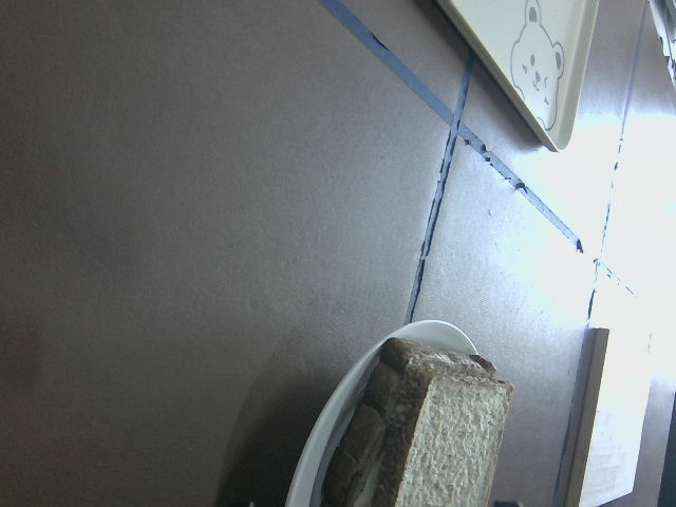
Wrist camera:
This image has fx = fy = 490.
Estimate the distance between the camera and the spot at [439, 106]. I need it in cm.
33.9 cm.
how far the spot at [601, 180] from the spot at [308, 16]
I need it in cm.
50.4 cm.
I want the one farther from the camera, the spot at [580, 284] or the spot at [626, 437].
The spot at [626, 437].
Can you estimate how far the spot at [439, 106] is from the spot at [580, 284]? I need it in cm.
36.2 cm.
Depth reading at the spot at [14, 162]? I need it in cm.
16.2 cm.
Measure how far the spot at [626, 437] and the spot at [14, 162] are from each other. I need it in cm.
88.8 cm.
